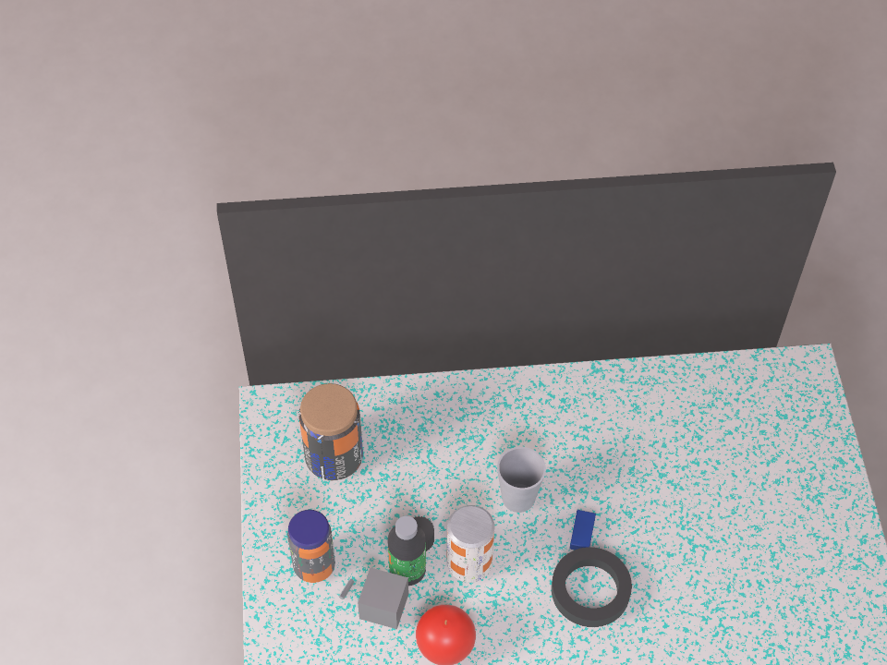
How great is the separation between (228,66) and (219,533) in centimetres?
122.2

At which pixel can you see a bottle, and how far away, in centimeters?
(407,550), 209.7 centimeters

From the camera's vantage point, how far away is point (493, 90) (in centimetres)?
355.1

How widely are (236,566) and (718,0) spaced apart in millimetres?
1854

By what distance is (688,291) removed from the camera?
8.545 ft

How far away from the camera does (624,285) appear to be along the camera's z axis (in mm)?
2573

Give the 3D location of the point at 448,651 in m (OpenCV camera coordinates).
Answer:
(0.007, 0.434, 2.062)

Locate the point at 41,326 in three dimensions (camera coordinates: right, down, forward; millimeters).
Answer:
(-842, -13, 3175)

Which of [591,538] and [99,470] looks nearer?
[591,538]

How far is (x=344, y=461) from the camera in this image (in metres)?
2.23

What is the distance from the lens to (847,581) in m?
2.19

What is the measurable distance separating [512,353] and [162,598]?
2.637 ft

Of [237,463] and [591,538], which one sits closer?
[591,538]

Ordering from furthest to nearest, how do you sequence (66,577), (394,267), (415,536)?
(66,577) → (394,267) → (415,536)

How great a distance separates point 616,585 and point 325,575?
0.42 meters

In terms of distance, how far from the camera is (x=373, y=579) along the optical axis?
2.13 meters

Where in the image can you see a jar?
(311,546)

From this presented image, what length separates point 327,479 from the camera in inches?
89.40

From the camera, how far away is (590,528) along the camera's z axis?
2216 mm
